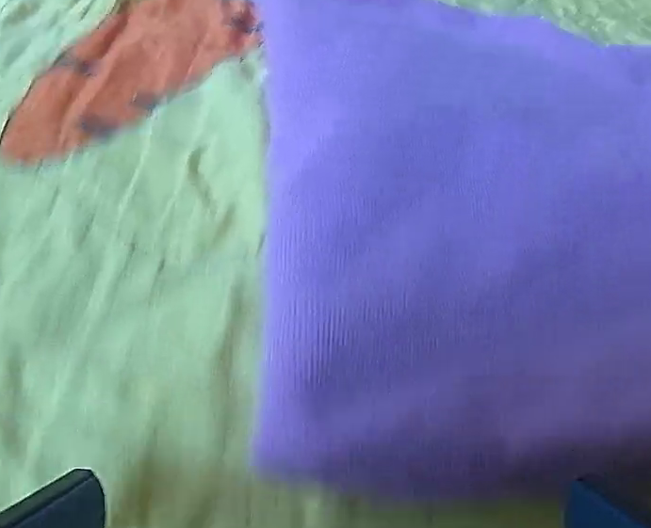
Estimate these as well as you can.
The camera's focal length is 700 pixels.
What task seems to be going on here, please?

Possibly handling or folding fabric

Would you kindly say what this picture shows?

The picture shows a close view of purple fabric lying on a green cloth with an orange-red patterned shape, seen between two dark gripper tips.

I'm trying to tell which is farther from the camera, the spot at <387, 398> or the spot at <442, 194>.

spot at <442, 194>

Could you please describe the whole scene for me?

A piece of purple, finely ribbed fabric with straight edges lies on a wrinkled light green cloth. An orange-red shape with dark marks is visible on the green cloth at the upper left. Two dark gripper tips show at the bottom corners of the view.

